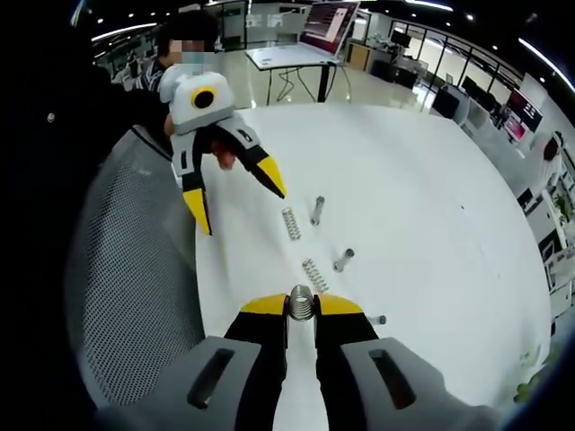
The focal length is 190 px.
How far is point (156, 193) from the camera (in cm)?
24.0
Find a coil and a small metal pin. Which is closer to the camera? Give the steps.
Coil: pixel (288, 215), depth ≈ 30.9 cm
Small metal pin: pixel (338, 267), depth ≈ 25.4 cm
Comparison: 25.4 < 30.9
Closer: small metal pin
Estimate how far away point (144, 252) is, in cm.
19.1
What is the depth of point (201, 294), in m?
0.230
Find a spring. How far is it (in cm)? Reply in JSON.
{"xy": [300, 298], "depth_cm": 11.6}
